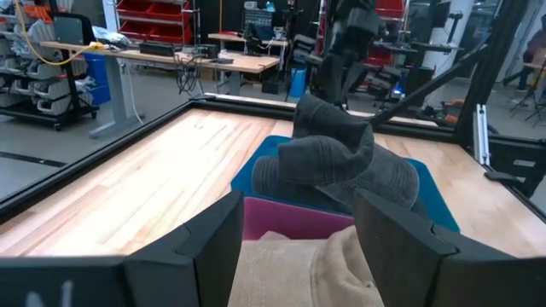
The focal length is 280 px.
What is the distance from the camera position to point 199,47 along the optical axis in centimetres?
229.1

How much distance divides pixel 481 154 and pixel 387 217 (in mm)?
733

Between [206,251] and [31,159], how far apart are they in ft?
10.75

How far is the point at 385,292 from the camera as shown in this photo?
0.08 m

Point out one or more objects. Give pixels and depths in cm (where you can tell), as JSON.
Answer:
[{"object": "tan hat", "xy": [316, 269], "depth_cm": 23.2}, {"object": "grey hat", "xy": [333, 166], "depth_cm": 34.9}, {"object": "blue bin", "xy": [246, 177]}]

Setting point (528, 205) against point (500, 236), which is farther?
point (528, 205)

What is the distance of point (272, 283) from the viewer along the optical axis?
8.79 inches

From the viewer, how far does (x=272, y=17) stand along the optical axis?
375.0 centimetres

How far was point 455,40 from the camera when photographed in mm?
3225

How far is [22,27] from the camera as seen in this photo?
91.82 inches

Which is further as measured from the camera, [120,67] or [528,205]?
[120,67]

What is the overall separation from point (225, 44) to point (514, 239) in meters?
3.56

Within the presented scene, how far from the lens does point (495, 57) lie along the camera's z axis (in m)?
0.63

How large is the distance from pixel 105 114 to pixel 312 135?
13.192ft

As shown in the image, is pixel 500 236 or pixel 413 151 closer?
pixel 500 236

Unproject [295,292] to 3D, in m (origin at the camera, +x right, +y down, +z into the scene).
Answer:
(0.016, 0.110, 0.221)

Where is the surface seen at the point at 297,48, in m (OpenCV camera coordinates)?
(0.036, -0.175, 0.447)

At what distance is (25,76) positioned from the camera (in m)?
2.76
